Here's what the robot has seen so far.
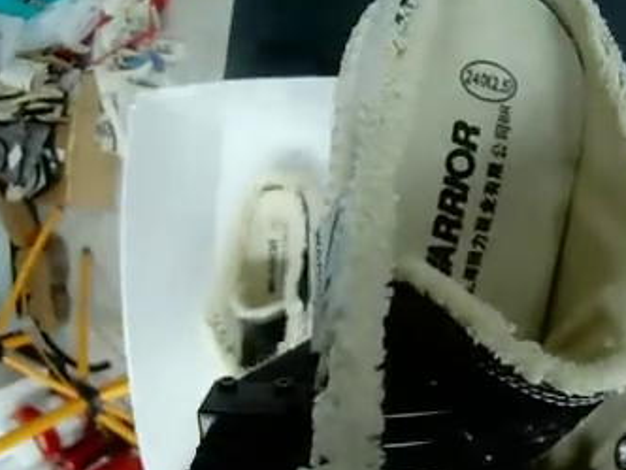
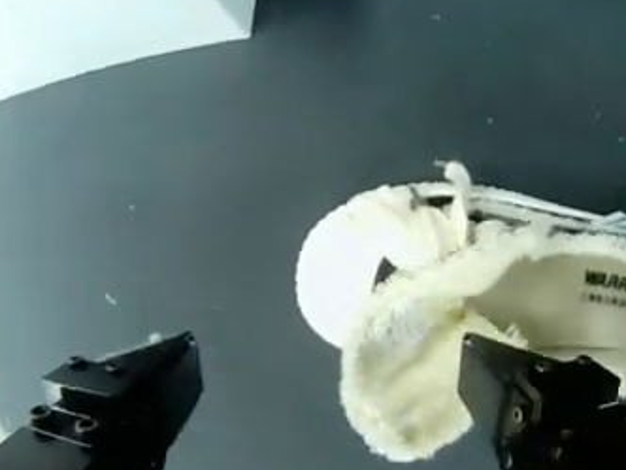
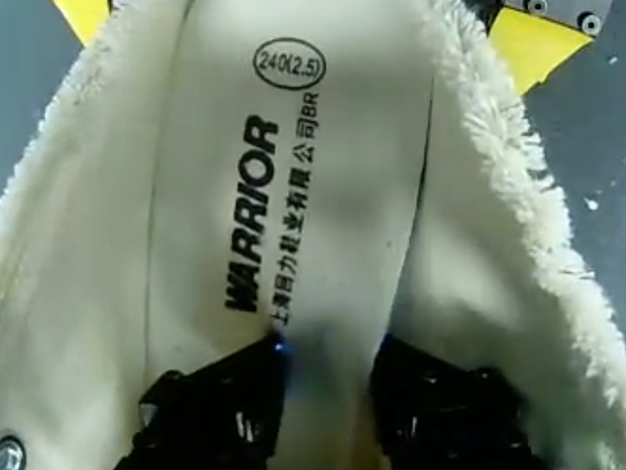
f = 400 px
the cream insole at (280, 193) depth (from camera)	9.7 cm
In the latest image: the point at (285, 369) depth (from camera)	10.6 cm
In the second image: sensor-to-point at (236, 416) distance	26.3 cm
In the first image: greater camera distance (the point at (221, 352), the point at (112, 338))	the point at (112, 338)
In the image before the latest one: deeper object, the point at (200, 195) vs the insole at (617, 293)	the point at (200, 195)
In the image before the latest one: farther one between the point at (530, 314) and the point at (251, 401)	the point at (251, 401)
